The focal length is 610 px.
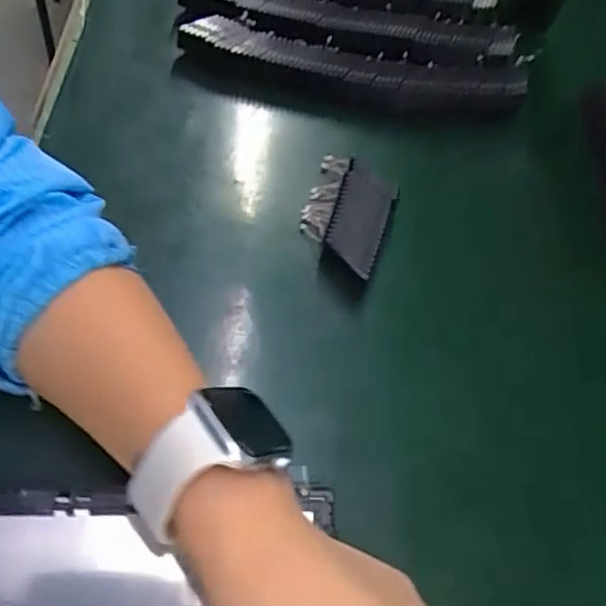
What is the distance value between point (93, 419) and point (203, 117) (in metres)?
0.247

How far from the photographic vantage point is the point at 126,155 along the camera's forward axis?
427mm

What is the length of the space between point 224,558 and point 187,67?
0.346 meters

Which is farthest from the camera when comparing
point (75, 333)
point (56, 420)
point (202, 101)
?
point (202, 101)

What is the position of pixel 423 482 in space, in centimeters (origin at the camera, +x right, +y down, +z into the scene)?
(6.7, 10.0, 35.5)

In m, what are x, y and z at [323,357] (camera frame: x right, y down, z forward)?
(0.012, 0.033, 0.374)

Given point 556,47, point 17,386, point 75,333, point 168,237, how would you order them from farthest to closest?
1. point 556,47
2. point 168,237
3. point 17,386
4. point 75,333

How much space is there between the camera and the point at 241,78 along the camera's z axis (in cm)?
44.3

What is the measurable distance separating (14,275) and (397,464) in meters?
0.226

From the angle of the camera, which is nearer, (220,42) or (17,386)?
(17,386)

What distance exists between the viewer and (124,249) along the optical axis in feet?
0.968

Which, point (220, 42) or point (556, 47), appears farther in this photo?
point (556, 47)

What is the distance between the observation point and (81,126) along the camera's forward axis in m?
0.427

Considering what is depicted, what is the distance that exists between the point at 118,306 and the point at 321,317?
0.143 metres

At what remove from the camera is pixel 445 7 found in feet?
1.606

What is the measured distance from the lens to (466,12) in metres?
0.505

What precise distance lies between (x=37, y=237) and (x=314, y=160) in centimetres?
22.5

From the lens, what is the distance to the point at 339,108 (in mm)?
453

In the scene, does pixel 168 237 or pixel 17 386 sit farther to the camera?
pixel 168 237

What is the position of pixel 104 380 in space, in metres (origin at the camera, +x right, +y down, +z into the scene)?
(-0.087, 0.034, 0.268)

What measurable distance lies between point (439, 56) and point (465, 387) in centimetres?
26.3

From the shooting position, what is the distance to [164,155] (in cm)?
42.9

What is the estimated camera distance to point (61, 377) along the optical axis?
10.68 inches
